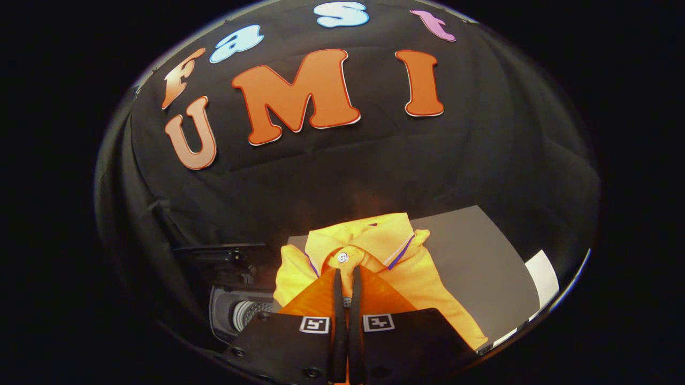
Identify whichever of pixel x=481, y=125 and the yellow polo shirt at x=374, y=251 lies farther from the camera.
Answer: Pixel x=481, y=125
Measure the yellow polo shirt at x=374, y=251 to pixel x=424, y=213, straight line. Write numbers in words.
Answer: Seventy-four centimetres
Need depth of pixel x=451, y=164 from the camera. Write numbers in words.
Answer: Sixty-five centimetres
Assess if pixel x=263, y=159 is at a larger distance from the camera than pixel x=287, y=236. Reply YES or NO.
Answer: NO
